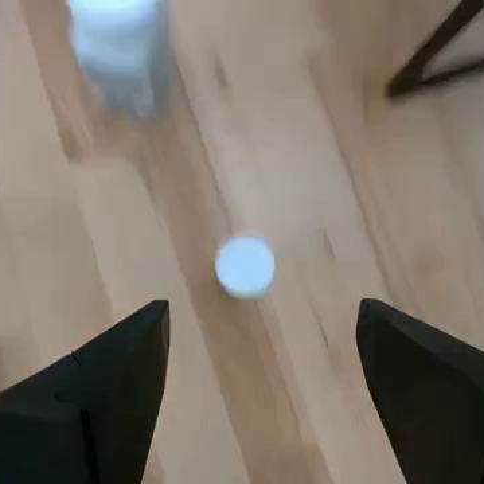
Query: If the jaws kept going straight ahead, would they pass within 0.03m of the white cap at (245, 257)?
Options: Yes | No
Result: Yes
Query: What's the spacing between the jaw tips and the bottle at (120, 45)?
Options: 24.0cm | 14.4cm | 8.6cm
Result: 14.4cm
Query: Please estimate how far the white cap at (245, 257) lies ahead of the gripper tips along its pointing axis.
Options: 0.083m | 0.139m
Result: 0.083m
